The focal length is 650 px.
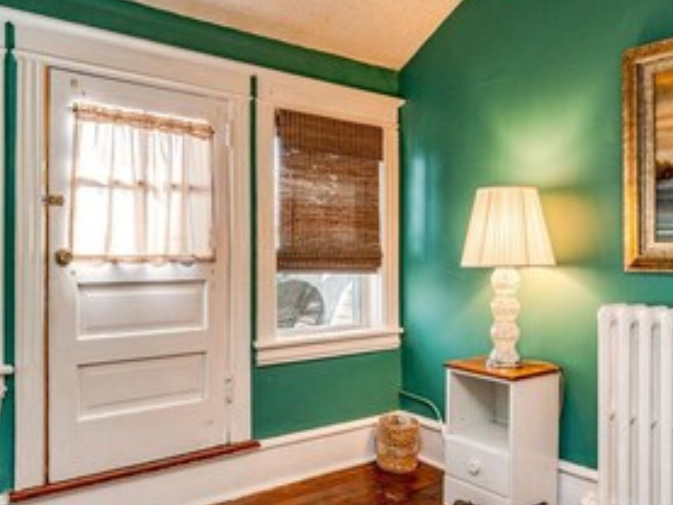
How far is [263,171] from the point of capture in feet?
10.6

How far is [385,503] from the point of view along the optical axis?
3.01 meters

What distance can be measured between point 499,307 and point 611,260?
498 millimetres

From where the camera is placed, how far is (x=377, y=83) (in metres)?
3.74

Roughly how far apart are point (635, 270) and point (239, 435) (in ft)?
6.24

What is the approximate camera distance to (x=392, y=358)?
12.3 ft

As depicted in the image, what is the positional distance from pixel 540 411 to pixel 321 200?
149cm

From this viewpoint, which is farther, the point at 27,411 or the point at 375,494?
the point at 375,494

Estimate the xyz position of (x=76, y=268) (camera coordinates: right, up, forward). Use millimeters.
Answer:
(-1080, -67, 2647)

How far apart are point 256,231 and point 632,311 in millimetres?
1700

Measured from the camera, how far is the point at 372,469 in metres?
3.47

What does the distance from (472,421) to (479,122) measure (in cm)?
147

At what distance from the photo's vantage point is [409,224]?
3.76 meters

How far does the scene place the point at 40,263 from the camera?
2.54m

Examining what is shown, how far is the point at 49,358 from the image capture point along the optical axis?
2.56m

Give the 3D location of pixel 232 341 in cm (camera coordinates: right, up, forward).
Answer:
(-51, -43, 311)

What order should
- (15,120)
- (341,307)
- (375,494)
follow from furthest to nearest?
1. (341,307)
2. (375,494)
3. (15,120)

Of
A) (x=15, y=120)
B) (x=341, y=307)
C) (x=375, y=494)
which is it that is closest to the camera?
(x=15, y=120)

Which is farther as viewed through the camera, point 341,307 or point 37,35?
point 341,307

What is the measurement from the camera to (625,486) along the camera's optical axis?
8.20ft

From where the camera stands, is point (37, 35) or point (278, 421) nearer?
point (37, 35)

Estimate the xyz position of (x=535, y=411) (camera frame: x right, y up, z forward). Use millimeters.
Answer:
(835, -676, 2810)

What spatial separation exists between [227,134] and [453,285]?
1413mm
